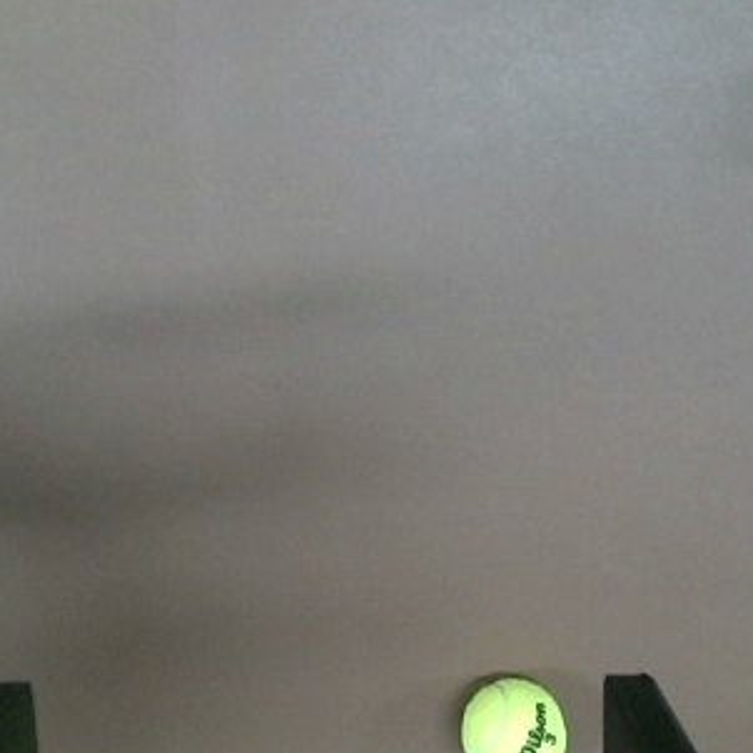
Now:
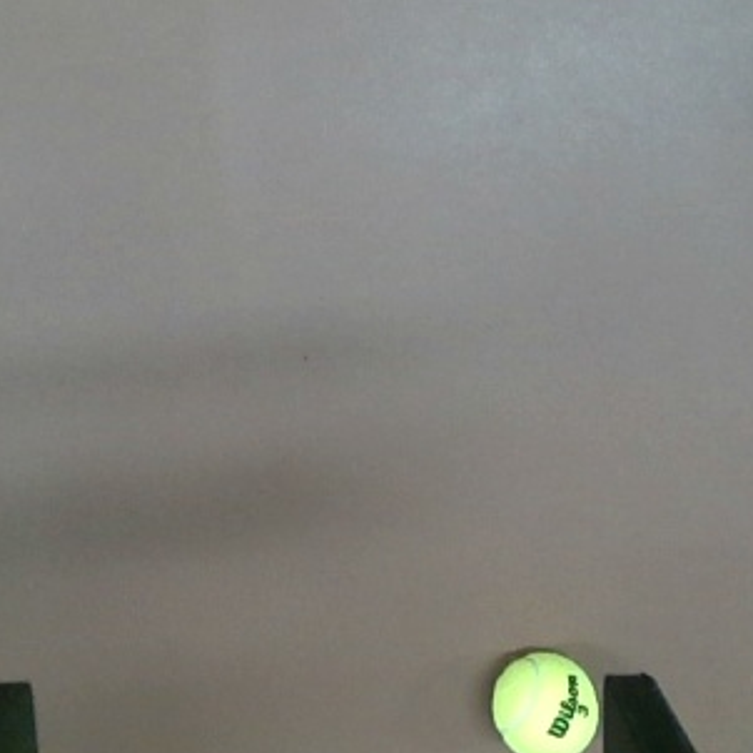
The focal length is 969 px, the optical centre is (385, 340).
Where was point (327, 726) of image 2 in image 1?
[299, 749]
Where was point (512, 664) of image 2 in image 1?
[481, 690]
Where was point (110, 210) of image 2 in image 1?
[79, 238]
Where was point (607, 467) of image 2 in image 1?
[577, 496]
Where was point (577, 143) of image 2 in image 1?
[549, 174]
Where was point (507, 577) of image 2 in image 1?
[477, 604]
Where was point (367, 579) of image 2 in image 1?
[338, 606]
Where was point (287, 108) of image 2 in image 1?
[257, 137]
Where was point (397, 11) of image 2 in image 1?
[368, 39]
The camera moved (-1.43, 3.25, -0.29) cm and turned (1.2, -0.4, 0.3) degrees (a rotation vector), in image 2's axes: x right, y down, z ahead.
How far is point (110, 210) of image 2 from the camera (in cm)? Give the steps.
In image 1: (79, 238)
Lens distortion: small
Corrected for the turn = (79, 238) rotated by (-1.2, 0.4, -0.3) degrees = (87, 260)
Disparity in y = 260 - 210 = 50 px
Pixels from centre = 260 - 340 = -80 px
Depth = (focal length × move down - pixels from centre × move ahead) / disparity = (969 × 3.25 - (-80) × (-0.29)) / 50 = (3149.25 - 23.2) / 50 = 3126.05 / 50 = 62.5 cm
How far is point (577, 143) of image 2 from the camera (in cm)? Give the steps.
In image 1: (549, 174)
Lens distortion: small
Corrected for the turn = (549, 174) rotated by (-1.2, 0.4, -0.3) degrees = (555, 194)
Disparity in y = 194 - 143 = 51 px
Pixels from centre = 194 - 340 = -146 px
Depth = (focal length × move down - pixels from centre × move ahead) / disparity = (969 × 3.25 - (-146) × (-0.29)) / 51 = (3149.25 - 42.34) / 51 = 3106.91 / 51 = 60.9 cm
